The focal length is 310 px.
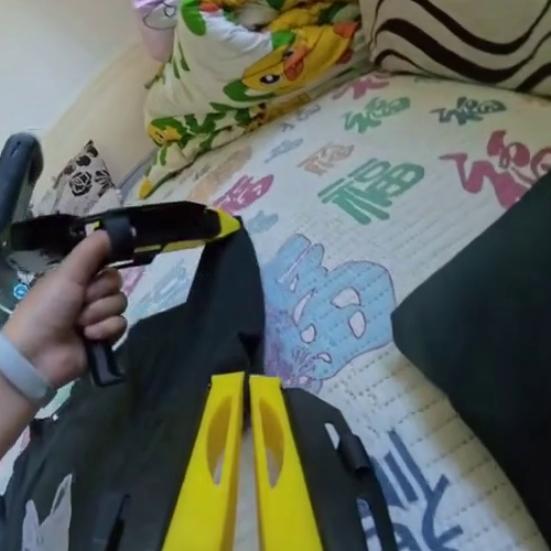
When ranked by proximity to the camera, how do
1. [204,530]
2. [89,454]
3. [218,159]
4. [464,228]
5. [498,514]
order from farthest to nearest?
[218,159] > [89,454] > [464,228] > [498,514] > [204,530]

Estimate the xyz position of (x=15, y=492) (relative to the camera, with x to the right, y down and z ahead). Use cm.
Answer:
(-45.7, 32.9, 31.8)

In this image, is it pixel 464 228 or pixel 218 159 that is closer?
pixel 464 228

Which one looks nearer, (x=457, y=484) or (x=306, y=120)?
(x=457, y=484)

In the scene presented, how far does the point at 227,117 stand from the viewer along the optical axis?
687mm

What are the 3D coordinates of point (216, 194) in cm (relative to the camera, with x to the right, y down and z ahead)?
(-9.0, -13.0, 49.1)

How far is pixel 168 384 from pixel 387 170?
26.6 centimetres

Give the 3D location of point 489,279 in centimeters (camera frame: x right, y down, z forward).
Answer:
(8.5, -0.5, 11.0)

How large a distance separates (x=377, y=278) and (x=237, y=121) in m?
0.619

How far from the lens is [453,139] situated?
26.1cm

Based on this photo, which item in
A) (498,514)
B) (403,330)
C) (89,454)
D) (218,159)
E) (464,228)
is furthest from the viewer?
(218,159)

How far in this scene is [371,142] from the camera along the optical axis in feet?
1.085

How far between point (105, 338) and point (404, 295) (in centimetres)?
20.0

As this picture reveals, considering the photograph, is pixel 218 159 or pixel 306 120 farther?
pixel 218 159

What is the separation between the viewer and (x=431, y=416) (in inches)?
4.62

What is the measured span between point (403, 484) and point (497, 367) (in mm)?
61

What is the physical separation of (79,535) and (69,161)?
5.238 ft

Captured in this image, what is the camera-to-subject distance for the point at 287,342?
19.2 centimetres

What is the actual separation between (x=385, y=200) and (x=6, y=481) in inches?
32.29

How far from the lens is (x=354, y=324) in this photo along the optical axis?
17.5 cm

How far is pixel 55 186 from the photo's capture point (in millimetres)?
1271

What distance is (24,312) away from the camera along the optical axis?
165 millimetres

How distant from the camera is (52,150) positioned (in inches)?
53.19
